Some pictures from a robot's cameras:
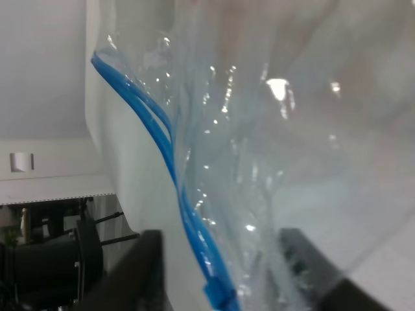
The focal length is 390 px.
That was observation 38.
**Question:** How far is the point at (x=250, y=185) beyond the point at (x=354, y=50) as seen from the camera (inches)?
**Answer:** ~4 in

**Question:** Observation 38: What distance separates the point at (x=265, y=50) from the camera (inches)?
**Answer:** ~10 in

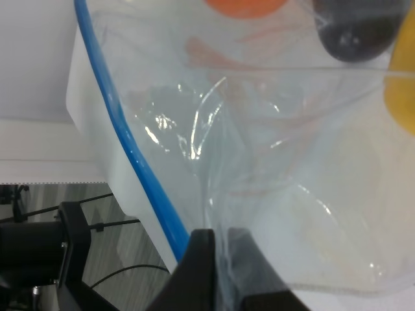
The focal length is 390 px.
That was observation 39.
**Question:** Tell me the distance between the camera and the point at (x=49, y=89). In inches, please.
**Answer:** ~38 in

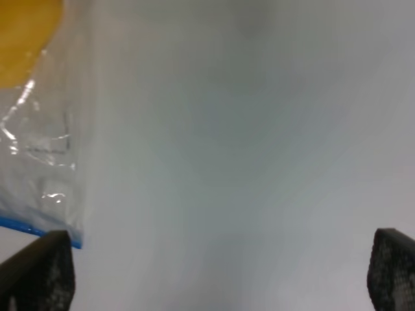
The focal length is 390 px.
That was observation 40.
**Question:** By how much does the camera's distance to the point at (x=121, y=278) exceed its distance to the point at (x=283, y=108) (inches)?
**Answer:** ~2 in

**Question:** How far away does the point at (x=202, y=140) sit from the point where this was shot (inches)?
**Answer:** ~12 in

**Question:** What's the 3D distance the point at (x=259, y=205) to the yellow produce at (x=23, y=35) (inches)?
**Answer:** ~10 in

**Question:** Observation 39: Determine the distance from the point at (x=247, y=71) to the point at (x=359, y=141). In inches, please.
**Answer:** ~5 in

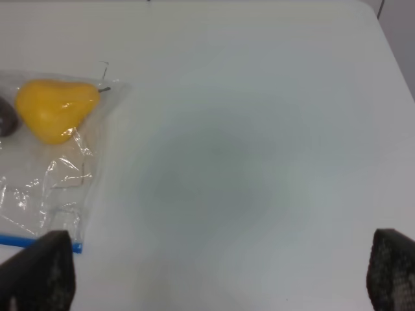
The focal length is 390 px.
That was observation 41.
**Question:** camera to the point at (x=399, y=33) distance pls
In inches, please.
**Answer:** ~26 in

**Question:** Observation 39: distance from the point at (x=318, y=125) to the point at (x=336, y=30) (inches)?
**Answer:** ~3 in

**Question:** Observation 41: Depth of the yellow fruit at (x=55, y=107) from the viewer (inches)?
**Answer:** ~18 in

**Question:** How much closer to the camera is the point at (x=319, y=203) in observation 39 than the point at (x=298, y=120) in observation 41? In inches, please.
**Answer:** 8 in

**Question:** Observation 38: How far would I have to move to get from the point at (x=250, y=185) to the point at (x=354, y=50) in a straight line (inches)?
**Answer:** ~5 in

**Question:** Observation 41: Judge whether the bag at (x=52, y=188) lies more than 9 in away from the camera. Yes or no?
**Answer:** Yes

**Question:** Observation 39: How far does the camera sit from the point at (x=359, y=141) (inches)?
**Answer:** ~11 in

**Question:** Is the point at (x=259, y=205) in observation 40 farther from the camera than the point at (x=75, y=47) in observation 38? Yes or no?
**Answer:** No

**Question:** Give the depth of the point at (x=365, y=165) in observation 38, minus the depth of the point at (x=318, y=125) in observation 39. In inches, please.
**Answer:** -5 in

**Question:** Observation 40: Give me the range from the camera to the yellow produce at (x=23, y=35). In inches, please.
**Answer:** ~13 in

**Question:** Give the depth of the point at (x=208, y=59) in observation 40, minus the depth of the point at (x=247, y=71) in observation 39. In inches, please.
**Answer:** -3 in

